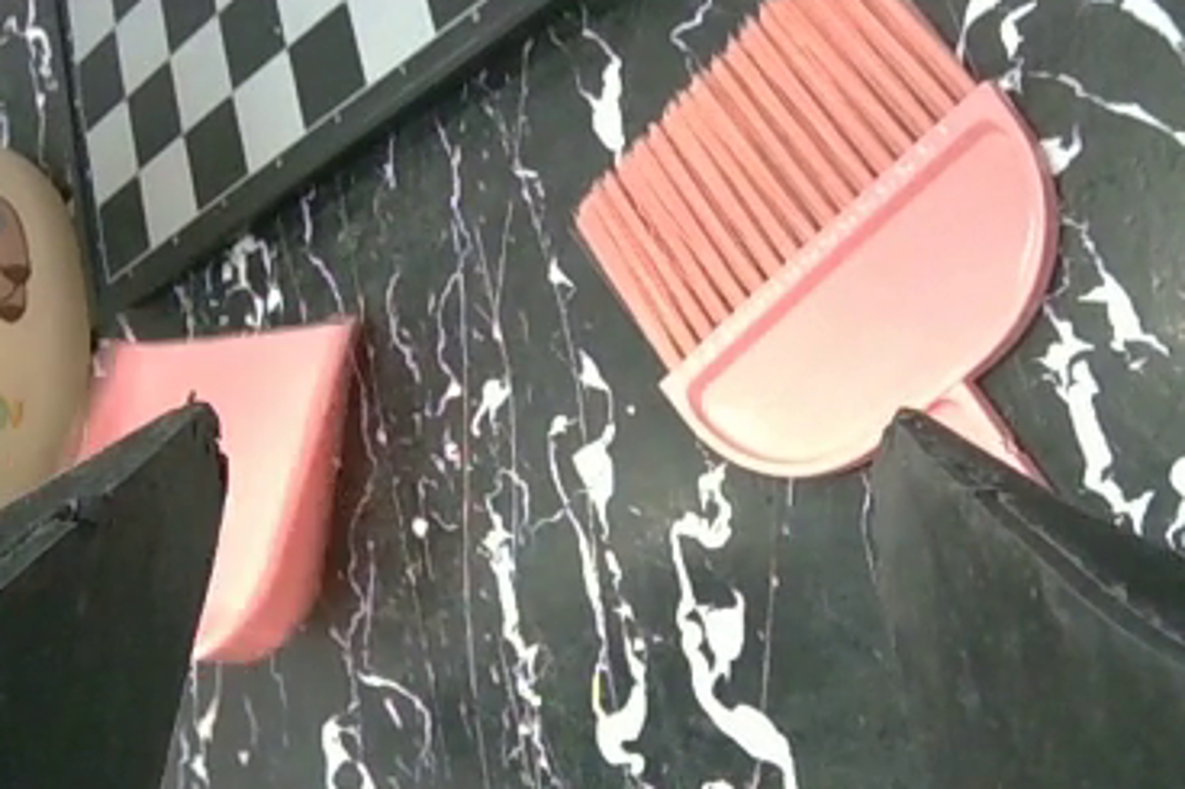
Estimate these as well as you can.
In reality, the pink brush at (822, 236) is 119 millimeters wide.
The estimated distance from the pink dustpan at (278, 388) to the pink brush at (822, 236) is 210 millimeters.
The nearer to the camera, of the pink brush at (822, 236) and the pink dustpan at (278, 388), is the pink brush.
